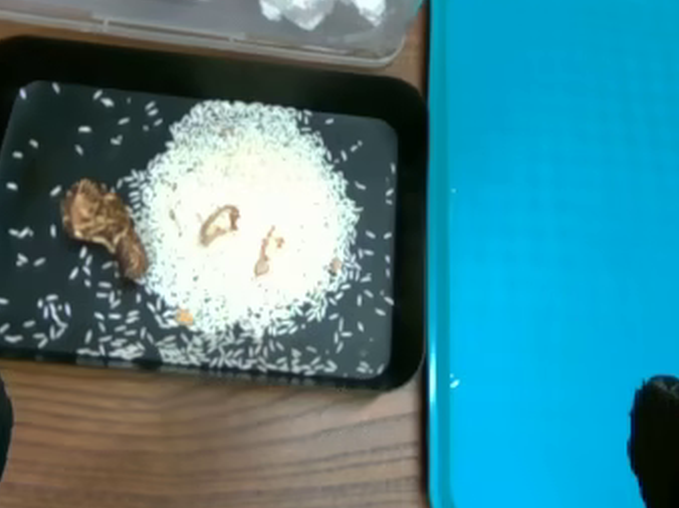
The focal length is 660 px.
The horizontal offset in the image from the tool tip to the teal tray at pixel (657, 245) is twenty-one centimetres to the right.
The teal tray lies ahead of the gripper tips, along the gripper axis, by twenty-eight centimetres.
